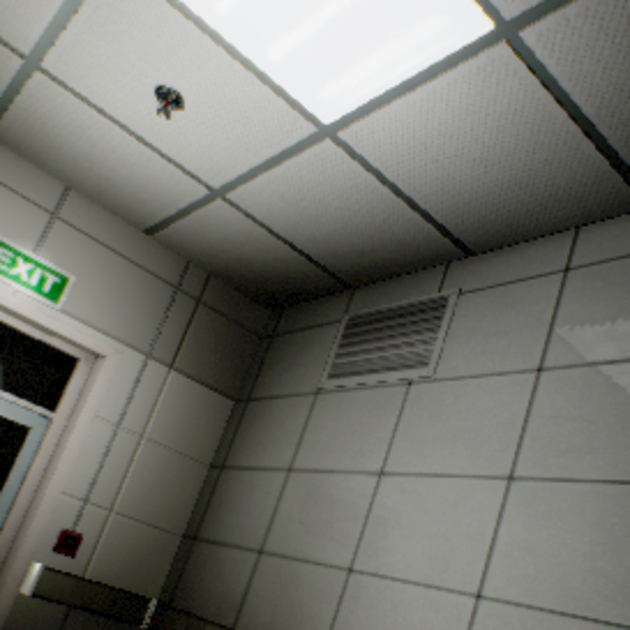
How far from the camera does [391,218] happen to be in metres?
3.76

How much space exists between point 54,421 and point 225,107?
223 cm

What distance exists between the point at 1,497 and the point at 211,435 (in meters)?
1.31

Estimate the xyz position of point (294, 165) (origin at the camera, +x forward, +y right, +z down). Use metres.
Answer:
(3.67, -0.08, -0.67)

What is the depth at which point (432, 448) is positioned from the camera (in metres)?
3.29

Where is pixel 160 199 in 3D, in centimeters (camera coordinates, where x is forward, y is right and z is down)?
(447, -85, -61)

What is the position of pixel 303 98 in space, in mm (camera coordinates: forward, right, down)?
(3224, -25, -849)

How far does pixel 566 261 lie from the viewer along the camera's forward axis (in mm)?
3239

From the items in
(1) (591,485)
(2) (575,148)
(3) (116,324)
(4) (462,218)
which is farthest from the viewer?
(3) (116,324)

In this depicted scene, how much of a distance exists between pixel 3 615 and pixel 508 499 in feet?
9.80

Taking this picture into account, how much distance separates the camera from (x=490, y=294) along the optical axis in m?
3.54

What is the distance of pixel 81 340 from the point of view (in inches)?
182

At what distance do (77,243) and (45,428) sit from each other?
1126 millimetres

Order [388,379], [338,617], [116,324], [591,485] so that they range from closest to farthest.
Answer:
[591,485] < [338,617] < [388,379] < [116,324]

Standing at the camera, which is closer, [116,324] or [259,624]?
[259,624]

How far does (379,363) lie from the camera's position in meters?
3.95

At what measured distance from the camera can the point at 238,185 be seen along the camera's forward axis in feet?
13.3

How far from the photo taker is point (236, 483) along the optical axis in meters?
4.56

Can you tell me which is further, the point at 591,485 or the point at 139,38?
the point at 139,38

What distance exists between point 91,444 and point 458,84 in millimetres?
3026

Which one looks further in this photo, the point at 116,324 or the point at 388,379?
the point at 116,324

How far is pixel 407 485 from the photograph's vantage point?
3.30 meters

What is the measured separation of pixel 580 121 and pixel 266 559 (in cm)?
262
